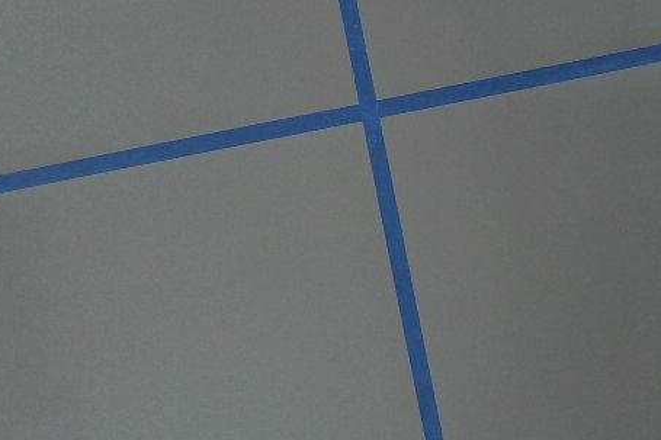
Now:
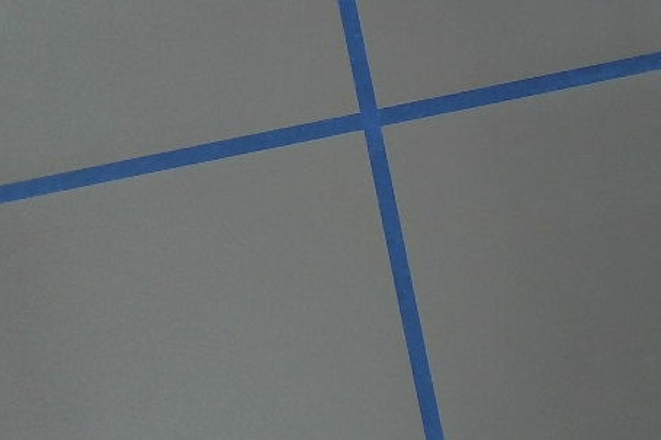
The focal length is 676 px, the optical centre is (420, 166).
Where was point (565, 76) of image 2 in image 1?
[566, 68]
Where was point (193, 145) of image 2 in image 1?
[190, 136]
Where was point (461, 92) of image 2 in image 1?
[461, 83]
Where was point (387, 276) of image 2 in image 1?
[385, 269]
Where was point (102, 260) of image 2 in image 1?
[97, 252]
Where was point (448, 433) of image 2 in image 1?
[446, 428]
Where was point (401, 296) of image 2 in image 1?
[400, 290]
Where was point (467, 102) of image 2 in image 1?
[467, 94]
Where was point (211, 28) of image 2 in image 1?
[208, 18]
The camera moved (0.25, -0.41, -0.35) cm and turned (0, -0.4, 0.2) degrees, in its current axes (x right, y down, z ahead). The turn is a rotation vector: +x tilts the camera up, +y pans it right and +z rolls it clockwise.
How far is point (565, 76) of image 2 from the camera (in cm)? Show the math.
In image 1: (566, 68)
Lens distortion: small
Corrected for the turn = (566, 68) rotated by (0, 0.4, -0.2) degrees = (571, 67)
Parallax in y = 67 - 76 = -9 px, too small to triangulate
Depth by eye: about 37.6 cm
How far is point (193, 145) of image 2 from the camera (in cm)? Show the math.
In image 1: (190, 136)
Lens distortion: small
Corrected for the turn = (190, 136) rotated by (0, 0.4, -0.2) degrees = (195, 137)
Parallax in y = 137 - 145 = -8 px, too small to triangulate
Depth by eye: about 37.7 cm
